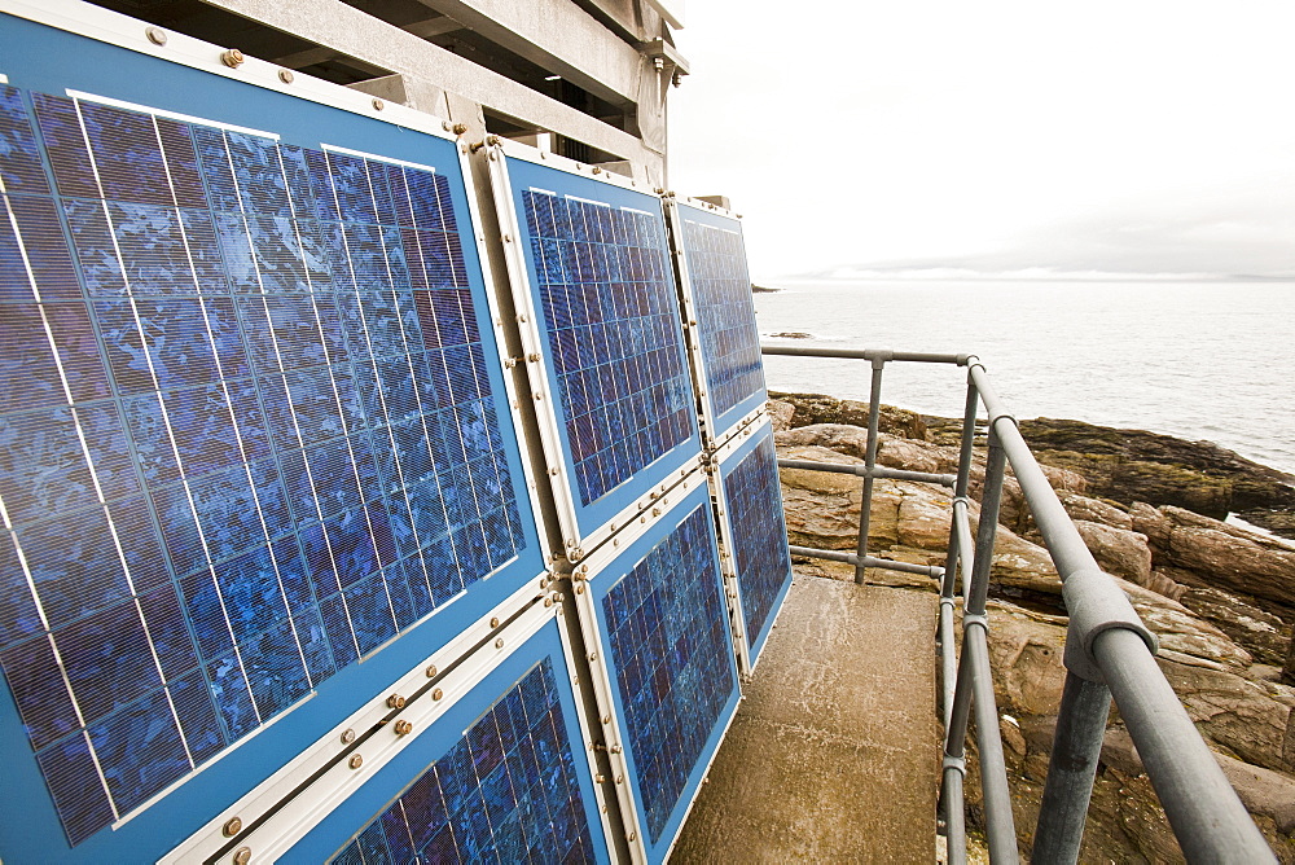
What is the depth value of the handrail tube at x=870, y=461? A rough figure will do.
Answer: 3.5m.
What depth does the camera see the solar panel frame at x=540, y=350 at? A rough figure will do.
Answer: 1.6m.
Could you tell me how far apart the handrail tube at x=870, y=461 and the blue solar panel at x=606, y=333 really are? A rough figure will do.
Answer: 2.0m.
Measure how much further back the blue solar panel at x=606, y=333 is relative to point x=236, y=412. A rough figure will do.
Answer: 0.9m.
